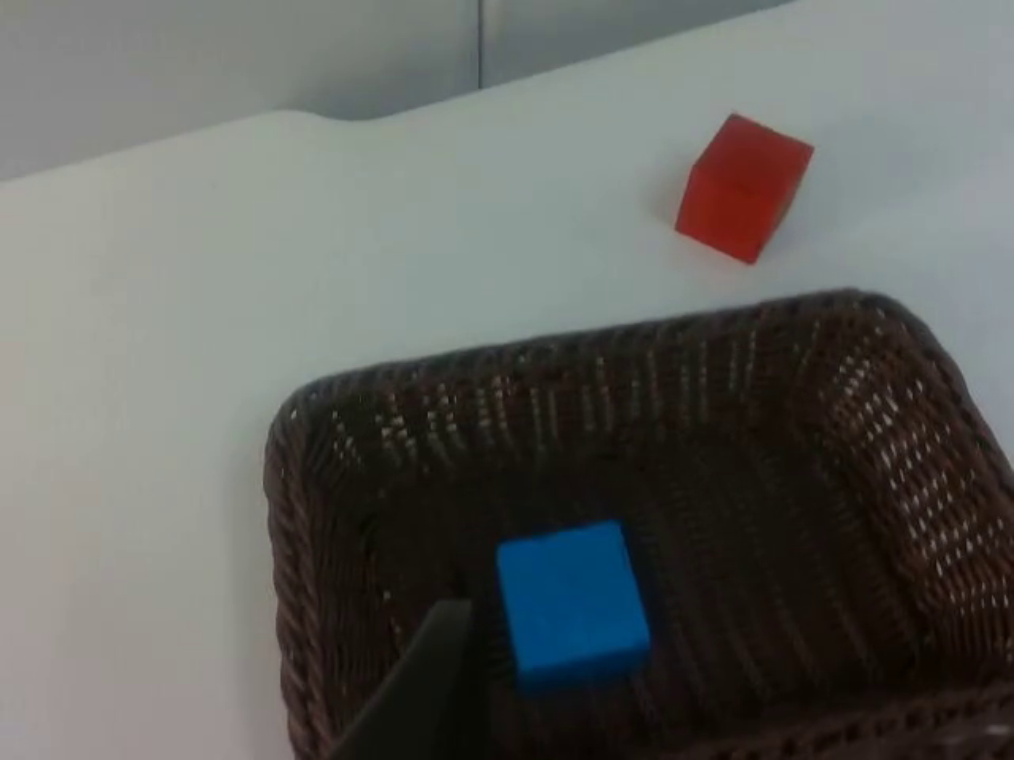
How wide is the red cube at pixel (x=748, y=174) where the fingers would close on it? Round it. Spell it out.
Five centimetres.
How much is the width of the blue cube at pixel (x=567, y=585)? Round it. Spell it out.
Five centimetres.
